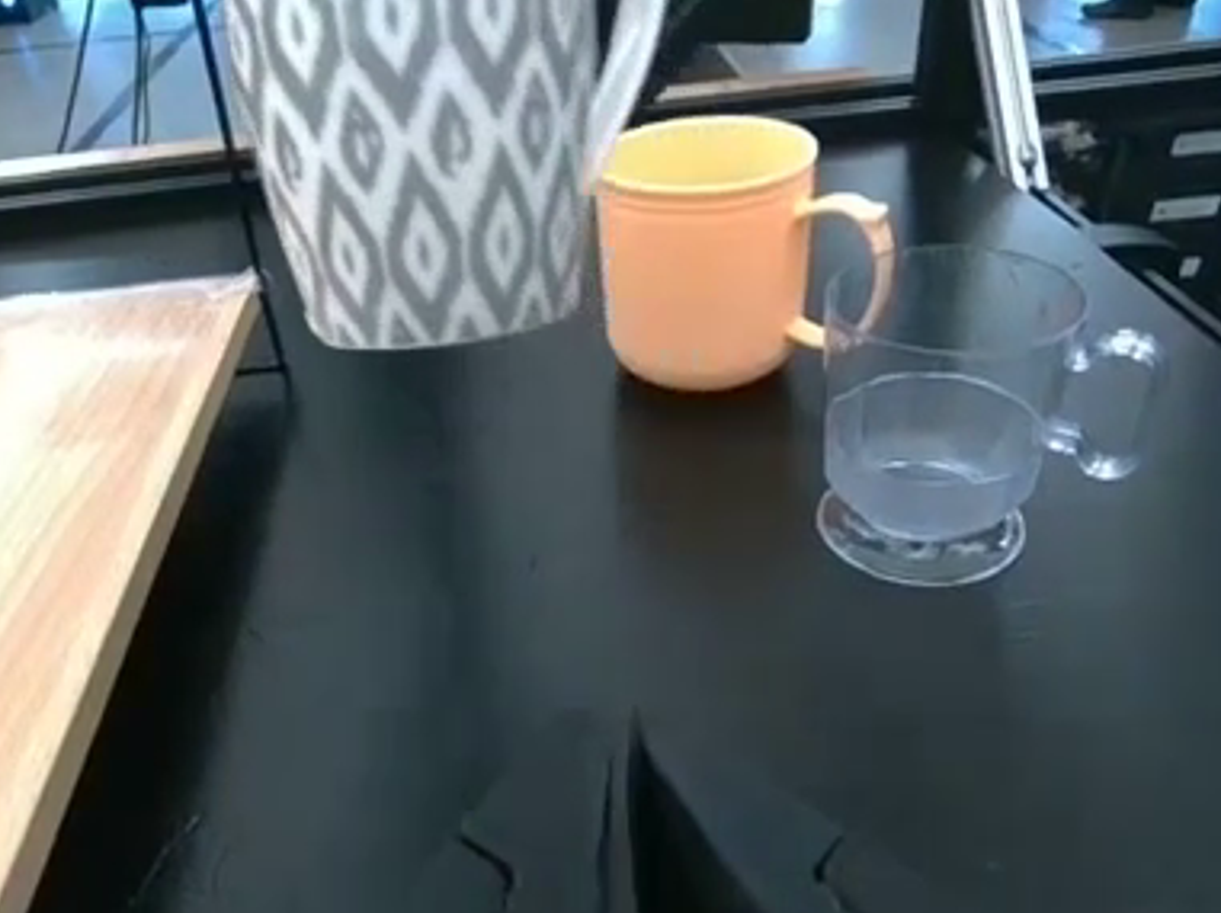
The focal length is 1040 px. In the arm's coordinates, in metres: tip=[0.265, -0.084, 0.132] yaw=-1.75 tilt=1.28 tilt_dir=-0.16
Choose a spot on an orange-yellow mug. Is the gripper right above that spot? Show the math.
Orange-yellow mug: pixel (709, 251)
Spot straight below the gripper: below the image
Offset right in the image ≈ 0.050 m
Offset up in the image ≈ 0.278 m
Image right, in the arm's axes = (cos(yaw), sin(yaw)) = (cos(-1.75), sin(-1.75)) = (-0.178, -0.984)
Image up, in the arm's axes = (-sin(yaw), cos(yaw)) = (0.984, -0.178)
Move = offset right * image right + offset up * image up = 0.050 * (-0.178, -0.984) + 0.278 * (0.984, -0.178) = (0.265, -0.099) m
Target = tip + move = (0.265, -0.084) + (0.265, -0.099) = (0.530, -0.183) m
Distance to move = sqrt(0.265^2 + (-0.099)^2) = 0.283 m
Lined up (within 0.02 m)? 0.283 >= 0.02, so no
